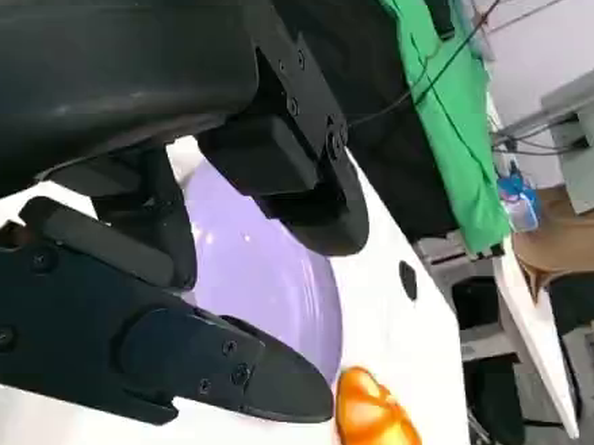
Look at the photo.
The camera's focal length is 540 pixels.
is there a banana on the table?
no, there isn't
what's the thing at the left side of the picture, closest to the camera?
that's a black robot gripper with two fingers.
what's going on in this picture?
a black robot gripper is held over a white table with a purple plate and a shiny orange object on it, with green and black cloth and some clutter in the background.
How far off is the plate located at 272,284 from whoever took this picture?
About 43.4 cm
